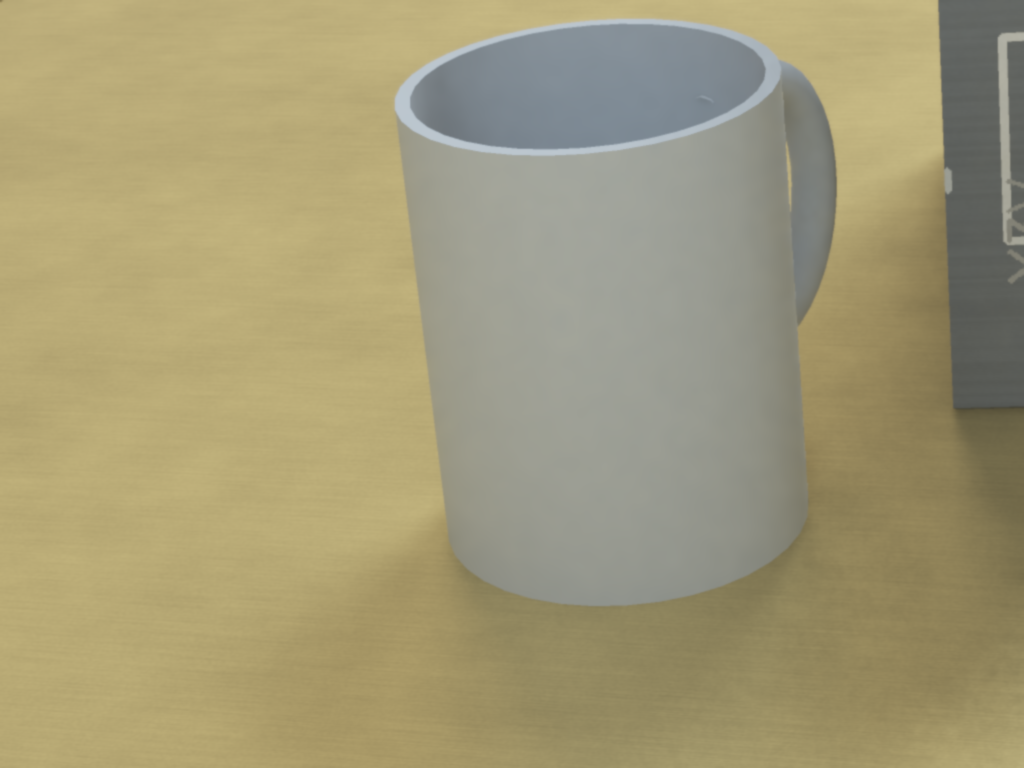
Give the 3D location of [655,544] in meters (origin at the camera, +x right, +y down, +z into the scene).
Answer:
(0.028, 0.032, 0.569)

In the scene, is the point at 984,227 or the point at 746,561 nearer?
the point at 746,561

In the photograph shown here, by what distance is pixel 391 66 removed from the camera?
884 mm

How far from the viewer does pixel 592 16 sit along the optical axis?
35.74 inches

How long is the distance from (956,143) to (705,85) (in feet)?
0.187

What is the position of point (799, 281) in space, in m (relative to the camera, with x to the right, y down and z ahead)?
(0.063, -0.022, 0.631)

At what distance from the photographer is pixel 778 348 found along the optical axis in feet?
1.875

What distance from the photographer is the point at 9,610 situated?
1.963 feet

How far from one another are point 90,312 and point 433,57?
0.192 m

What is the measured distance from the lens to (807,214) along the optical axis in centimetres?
62.9

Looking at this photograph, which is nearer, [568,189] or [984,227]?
[568,189]

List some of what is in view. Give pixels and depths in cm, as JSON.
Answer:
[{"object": "mug", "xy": [617, 301], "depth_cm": 54.6}]

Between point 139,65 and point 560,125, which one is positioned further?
point 139,65

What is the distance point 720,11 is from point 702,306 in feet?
1.194

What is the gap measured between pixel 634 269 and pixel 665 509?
5.2 centimetres

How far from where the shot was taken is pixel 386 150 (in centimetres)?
81.9

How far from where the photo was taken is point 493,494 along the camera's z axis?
57.5 cm

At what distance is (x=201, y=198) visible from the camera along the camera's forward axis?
2.623 feet
